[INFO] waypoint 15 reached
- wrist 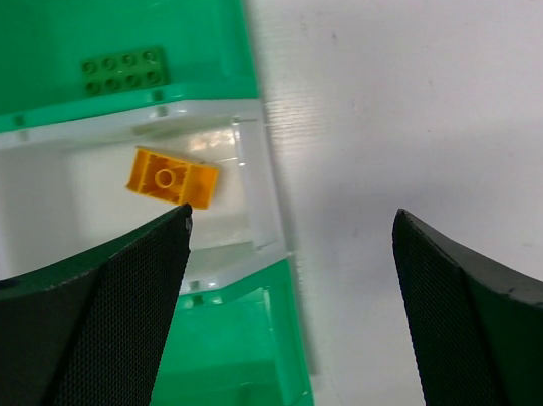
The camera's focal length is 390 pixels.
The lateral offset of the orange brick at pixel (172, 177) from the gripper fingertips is 0.090 m left.
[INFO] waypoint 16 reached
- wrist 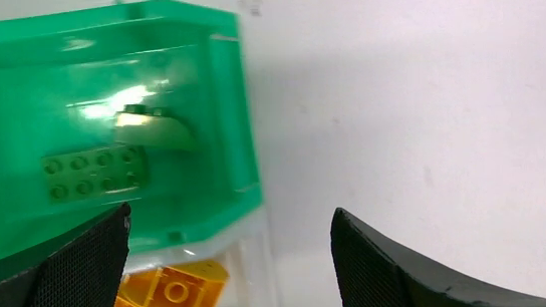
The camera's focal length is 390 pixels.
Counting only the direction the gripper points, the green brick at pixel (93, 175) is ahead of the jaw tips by 0.075 m.
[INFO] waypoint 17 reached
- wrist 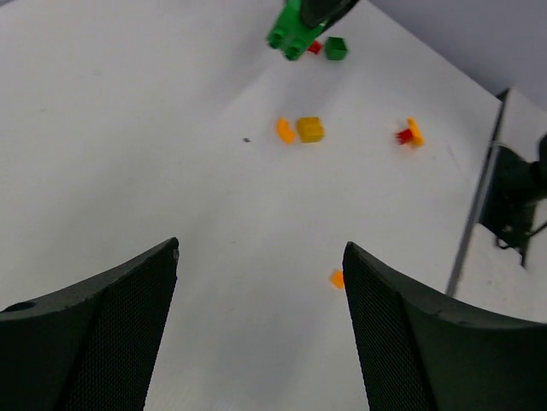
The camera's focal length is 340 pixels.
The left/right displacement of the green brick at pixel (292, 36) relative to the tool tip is 0.019 m right.
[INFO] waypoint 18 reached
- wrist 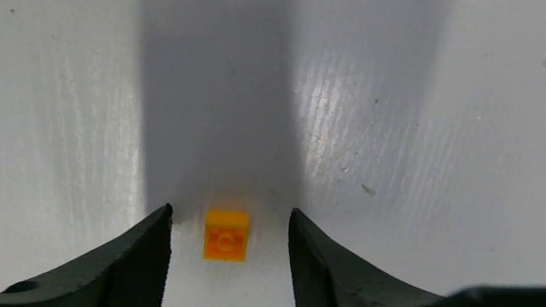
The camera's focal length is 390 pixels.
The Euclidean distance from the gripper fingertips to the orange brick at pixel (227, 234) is 0.008 m.
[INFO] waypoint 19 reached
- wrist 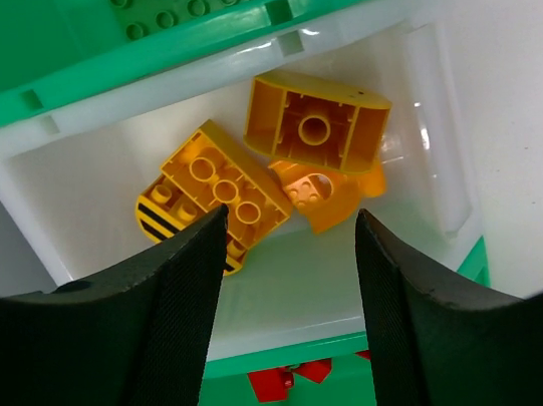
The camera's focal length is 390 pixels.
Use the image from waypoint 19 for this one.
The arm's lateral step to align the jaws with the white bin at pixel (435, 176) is 0.061 m right.
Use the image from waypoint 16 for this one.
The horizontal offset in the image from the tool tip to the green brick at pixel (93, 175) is 0.093 m left.
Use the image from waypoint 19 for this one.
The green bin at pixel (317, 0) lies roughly 0.076 m from the fingertips.
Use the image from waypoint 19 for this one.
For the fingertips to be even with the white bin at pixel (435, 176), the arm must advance 0.024 m.
